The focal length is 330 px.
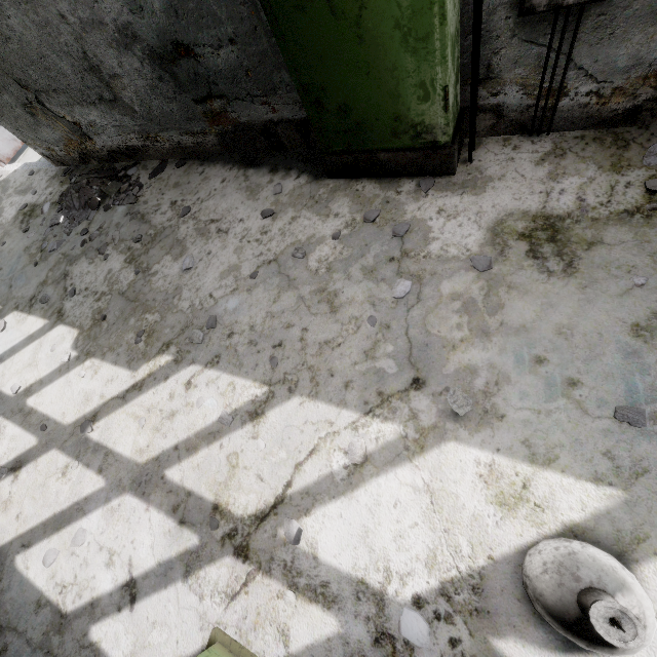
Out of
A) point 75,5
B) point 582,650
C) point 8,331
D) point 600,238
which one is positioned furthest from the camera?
point 8,331

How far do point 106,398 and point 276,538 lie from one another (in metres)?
2.59

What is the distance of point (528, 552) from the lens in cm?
201

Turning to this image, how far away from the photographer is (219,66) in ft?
11.6

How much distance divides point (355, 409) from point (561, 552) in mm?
1525

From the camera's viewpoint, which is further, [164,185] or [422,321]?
[164,185]

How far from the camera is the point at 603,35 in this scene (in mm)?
2367

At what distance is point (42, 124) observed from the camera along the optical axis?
18.1 ft

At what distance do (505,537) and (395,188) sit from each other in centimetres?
317

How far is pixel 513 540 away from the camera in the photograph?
2080 millimetres

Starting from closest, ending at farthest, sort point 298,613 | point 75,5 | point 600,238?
1. point 298,613
2. point 600,238
3. point 75,5

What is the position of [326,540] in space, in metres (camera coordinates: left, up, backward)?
(0.01, -1.58, -2.44)

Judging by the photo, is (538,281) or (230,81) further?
(230,81)

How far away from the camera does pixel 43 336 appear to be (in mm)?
4645

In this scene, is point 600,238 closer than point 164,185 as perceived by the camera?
Yes

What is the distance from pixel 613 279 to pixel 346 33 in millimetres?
2702

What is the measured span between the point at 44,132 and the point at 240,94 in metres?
4.45

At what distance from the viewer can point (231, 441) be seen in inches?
119

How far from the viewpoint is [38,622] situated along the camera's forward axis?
299 cm

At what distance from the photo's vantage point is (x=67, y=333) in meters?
4.48

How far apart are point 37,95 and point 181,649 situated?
712 cm

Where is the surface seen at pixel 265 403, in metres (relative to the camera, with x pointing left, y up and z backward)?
(0.59, -0.70, -3.04)

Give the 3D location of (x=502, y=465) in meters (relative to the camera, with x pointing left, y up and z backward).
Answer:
(-1.19, -0.94, -2.25)
